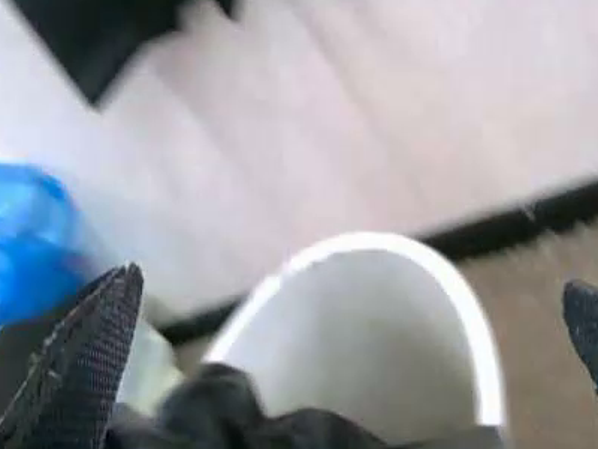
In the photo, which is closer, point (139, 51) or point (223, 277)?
point (139, 51)

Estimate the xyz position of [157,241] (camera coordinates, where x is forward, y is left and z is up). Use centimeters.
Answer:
(80.1, 23.6, -2.2)

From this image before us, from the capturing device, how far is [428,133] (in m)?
0.573

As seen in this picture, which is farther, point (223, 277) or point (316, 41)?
point (223, 277)

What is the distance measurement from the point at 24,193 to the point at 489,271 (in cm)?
69.4

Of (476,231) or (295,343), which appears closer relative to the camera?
(295,343)

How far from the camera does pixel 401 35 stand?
0.514 metres

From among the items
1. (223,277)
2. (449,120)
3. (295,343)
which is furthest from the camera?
(223,277)

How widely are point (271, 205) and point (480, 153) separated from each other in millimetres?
284

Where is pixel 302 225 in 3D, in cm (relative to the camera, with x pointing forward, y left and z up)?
(70.7, -0.5, -0.2)

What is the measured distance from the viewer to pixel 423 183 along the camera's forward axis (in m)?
0.615

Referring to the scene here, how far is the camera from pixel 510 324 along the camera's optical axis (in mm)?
581

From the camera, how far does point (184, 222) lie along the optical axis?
2.478 ft

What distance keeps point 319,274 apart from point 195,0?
281 mm

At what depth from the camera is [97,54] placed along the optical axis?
0.506 meters

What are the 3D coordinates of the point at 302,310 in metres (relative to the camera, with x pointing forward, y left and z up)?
(0.424, -0.003, -0.057)

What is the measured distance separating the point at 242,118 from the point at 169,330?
43.7 centimetres

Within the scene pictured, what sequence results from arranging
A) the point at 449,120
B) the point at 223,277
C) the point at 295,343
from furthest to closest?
1. the point at 223,277
2. the point at 449,120
3. the point at 295,343

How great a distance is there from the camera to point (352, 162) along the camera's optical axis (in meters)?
0.621

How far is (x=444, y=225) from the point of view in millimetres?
647

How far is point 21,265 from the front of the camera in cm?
73.0

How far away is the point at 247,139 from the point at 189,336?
394 mm

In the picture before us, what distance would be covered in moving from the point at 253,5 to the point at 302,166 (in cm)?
17.2
